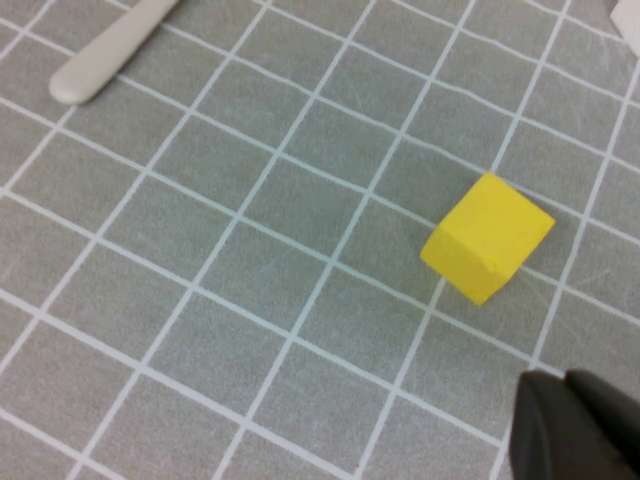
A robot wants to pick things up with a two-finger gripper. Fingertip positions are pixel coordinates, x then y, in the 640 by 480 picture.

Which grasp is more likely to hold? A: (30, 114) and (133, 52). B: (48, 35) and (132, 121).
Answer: B

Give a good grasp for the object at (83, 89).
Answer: [[64, 47], [134, 86]]

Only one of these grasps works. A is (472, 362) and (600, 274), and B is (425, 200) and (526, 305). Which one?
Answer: B

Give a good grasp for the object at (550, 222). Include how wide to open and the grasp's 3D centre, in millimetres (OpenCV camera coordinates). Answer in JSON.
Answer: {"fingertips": [[424, 210], [528, 292]], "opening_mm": 58, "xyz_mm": [72, -3, 270]}

